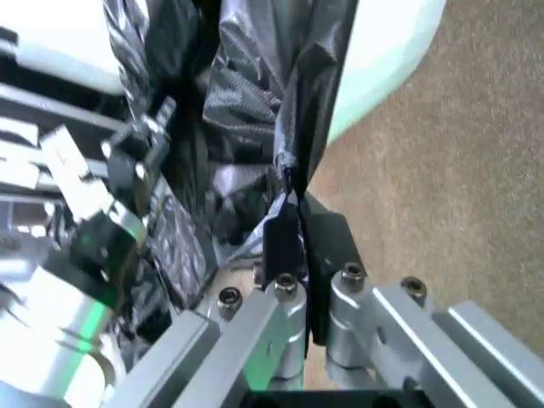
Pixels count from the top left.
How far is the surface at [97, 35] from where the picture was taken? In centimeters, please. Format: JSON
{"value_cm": 60.7}
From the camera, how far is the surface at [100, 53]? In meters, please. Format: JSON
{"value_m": 0.659}
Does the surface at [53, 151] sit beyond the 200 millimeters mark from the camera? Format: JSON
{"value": true}
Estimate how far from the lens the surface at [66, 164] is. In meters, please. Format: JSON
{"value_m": 0.337}
